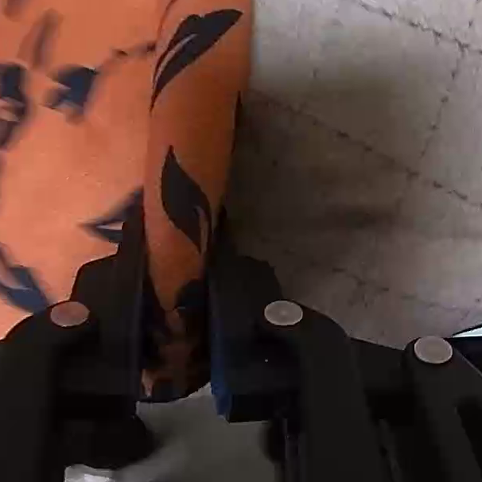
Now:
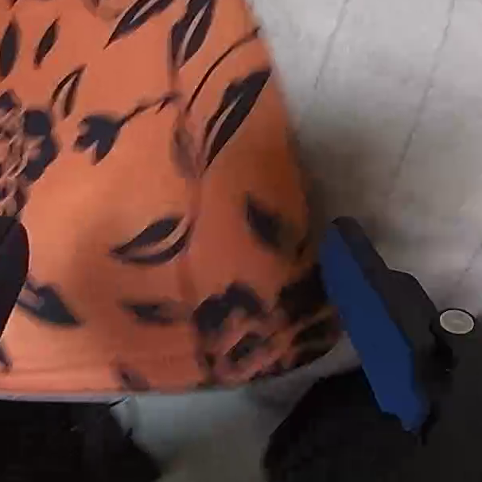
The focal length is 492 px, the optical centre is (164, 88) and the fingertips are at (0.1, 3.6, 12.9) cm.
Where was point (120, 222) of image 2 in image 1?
[95, 189]
